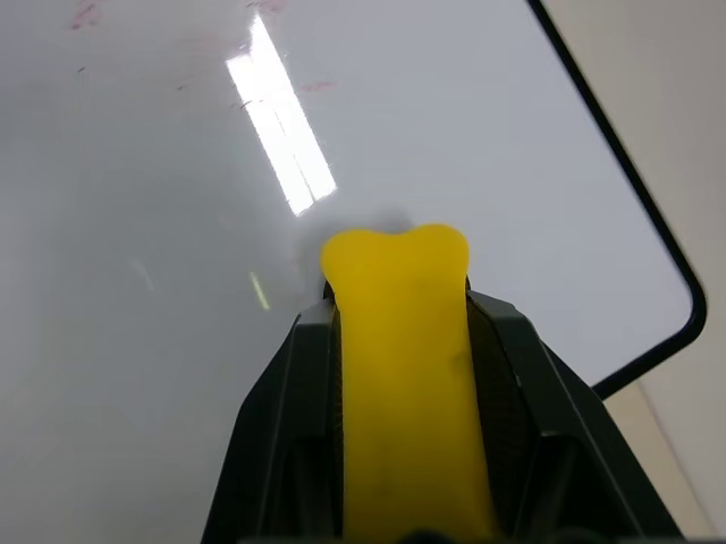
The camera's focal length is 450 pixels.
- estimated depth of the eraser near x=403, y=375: 0.08 m.
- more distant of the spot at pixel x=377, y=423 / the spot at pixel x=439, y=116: The spot at pixel x=439, y=116.
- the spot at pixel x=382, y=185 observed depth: 0.12 m.
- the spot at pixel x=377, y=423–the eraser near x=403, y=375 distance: 0.01 m.
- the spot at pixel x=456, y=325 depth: 0.09 m.
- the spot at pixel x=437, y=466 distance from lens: 0.08 m.
